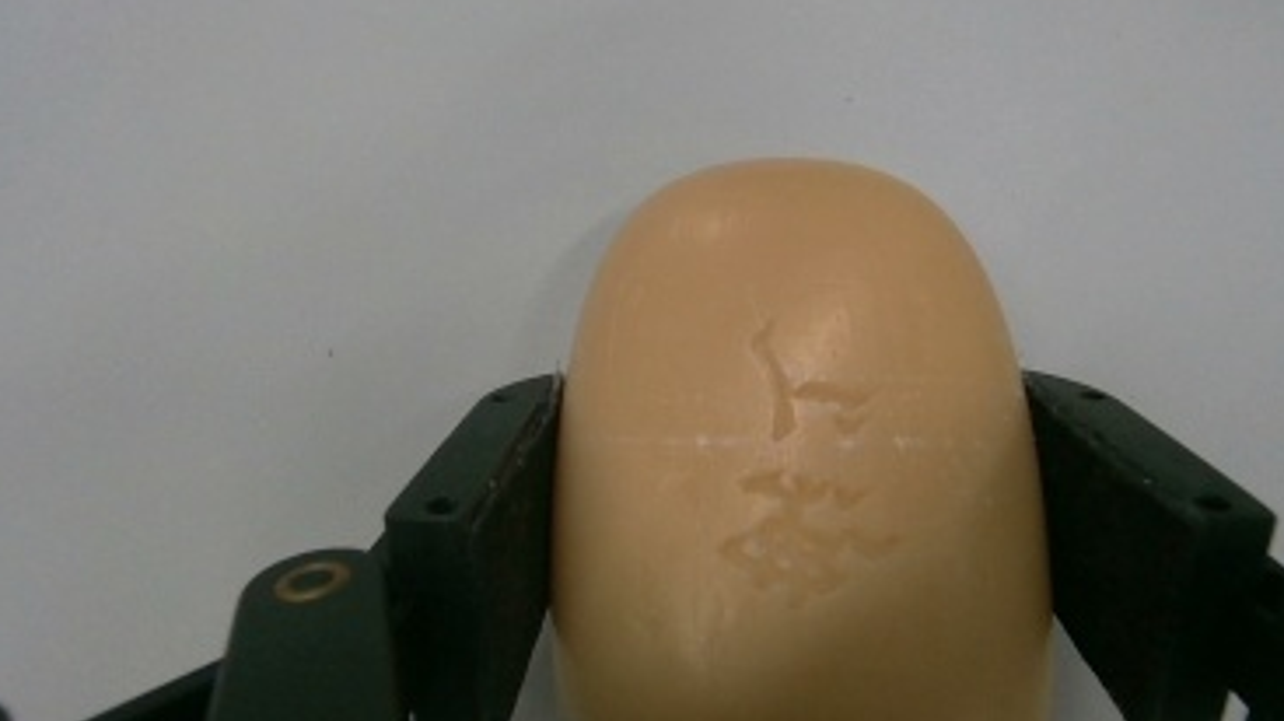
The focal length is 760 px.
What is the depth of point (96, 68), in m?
0.133
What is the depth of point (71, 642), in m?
0.101
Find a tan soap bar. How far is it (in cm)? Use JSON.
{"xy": [799, 596], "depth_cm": 6.7}
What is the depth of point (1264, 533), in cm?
6.3
